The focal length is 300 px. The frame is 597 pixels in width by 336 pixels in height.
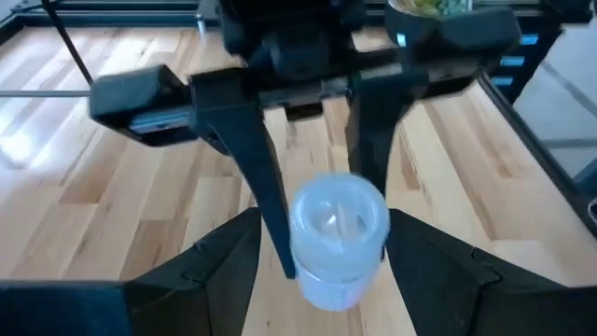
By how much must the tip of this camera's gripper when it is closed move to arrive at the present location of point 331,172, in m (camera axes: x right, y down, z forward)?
(0.021, -0.017, 0.196)

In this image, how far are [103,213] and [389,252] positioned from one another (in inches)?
10.57

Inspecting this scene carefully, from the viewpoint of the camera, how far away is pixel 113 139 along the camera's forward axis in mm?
335

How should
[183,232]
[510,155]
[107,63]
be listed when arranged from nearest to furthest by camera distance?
[183,232], [510,155], [107,63]

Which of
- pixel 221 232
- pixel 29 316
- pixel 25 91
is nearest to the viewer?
pixel 29 316

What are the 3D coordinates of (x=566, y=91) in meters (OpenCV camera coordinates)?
(1.643, -0.485, 1.844)

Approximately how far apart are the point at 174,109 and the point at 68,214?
0.699ft

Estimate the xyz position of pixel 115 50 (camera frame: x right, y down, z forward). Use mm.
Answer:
(-290, -187, 468)

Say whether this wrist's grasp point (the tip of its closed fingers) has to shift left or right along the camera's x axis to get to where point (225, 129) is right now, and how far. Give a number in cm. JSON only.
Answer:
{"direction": "left", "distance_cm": 4.1}

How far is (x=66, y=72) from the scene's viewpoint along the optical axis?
0.425m

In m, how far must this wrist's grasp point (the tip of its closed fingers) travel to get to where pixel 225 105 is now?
0.061

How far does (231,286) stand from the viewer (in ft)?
0.235

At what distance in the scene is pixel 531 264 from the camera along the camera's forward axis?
0.795 ft

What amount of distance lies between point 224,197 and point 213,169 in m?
0.039

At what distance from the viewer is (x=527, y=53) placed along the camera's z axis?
56.4 cm

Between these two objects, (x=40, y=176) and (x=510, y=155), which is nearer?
(x=40, y=176)

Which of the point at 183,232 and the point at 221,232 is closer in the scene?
the point at 221,232

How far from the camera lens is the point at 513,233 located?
0.262m

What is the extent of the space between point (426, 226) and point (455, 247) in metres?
0.015

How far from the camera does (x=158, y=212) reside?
0.892ft

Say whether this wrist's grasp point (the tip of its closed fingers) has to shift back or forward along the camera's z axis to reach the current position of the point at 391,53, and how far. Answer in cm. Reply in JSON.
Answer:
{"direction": "forward", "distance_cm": 2.1}

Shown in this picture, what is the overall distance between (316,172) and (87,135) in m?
0.263

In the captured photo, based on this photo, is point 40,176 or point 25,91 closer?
point 40,176

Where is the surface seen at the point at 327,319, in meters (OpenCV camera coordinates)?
(0.019, 0.106, 0.213)

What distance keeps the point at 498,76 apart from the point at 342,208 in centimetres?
66.1

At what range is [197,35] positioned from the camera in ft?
1.644

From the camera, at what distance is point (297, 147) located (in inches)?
13.00
